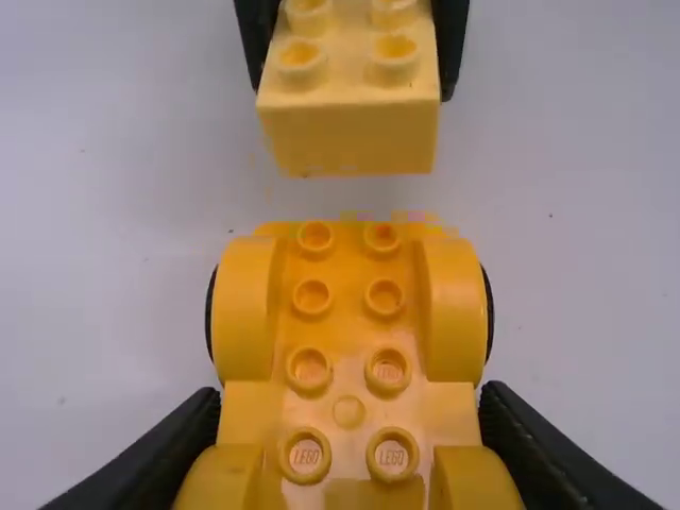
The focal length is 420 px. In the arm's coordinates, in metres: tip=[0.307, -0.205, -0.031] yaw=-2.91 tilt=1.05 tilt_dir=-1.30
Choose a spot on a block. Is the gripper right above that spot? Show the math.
Block: pixel (351, 126)
Going straight down, the gripper lands at: (351, 409)
Offset right in the picture ~ 0.004 m
Offset up in the picture ~ 0.038 m
Picture right, in the arm's axes = (cos(yaw), sin(yaw)) = (cos(-2.91), sin(-2.91)) = (-0.973, -0.230)
Picture up, in the arm's axes = (-sin(yaw), cos(yaw)) = (0.230, -0.973)
Move = offset right * picture right + offset up * picture up = 0.004 * (-0.973, -0.230) + 0.038 * (0.230, -0.973) = (0.005, -0.038) m
Target = tip + move = (0.307, -0.205) + (0.005, -0.038) = (0.312, -0.243) m
Distance to move = sqrt(0.005**2 + (-0.038)**2) = 0.038 m
Lined up (within 0.02 m)? 0.038 >= 0.02, so no
